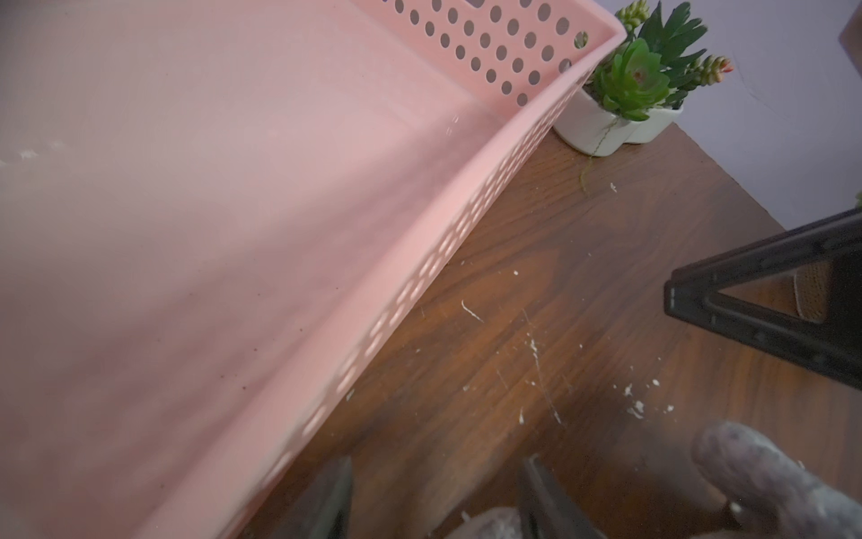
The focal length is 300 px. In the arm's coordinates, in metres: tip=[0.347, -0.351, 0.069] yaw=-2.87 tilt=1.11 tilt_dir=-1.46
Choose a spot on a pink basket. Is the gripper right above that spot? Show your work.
Pink basket: at (256, 161)
Where the gripper would land: (398, 465)
Error right in the picture ≈ -0.093 m
Error up in the picture ≈ 0.134 m
Picture right, in the arm's axes = (cos(yaw), sin(yaw)) = (cos(-2.87), sin(-2.87)) = (-0.963, -0.268)
Picture up, in the arm's axes = (-sin(yaw), cos(yaw)) = (0.268, -0.963)
Move = error right × picture right + error up × picture up = -0.093 × (-0.963, -0.268) + 0.134 × (0.268, -0.963) = (0.125, -0.104) m
Goal = tip + move = (0.347, -0.351) + (0.125, -0.104) = (0.472, -0.455) m
Distance to move = √(0.125² + (-0.104)²) = 0.163 m
Lined up (within 0.02 m)? 0.163 ≥ 0.02, so no
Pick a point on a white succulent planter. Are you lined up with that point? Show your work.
White succulent planter: at (585, 124)
Where the gripper would land: (398, 465)
Error right in the picture ≈ 0.150 m
Error up in the picture ≈ 0.255 m
Picture right, in the arm's axes = (cos(yaw), sin(yaw)) = (cos(-2.87), sin(-2.87)) = (-0.963, -0.268)
Picture up, in the arm's axes = (-sin(yaw), cos(yaw)) = (0.268, -0.963)
Move = error right × picture right + error up × picture up = 0.150 × (-0.963, -0.268) + 0.255 × (0.268, -0.963) = (-0.076, -0.286) m
Goal = tip + move = (0.347, -0.351) + (-0.076, -0.286) = (0.271, -0.637) m
Distance to move = √((-0.076)² + (-0.286)²) = 0.296 m
Lined up (within 0.02 m)? 0.296 ≥ 0.02, so no
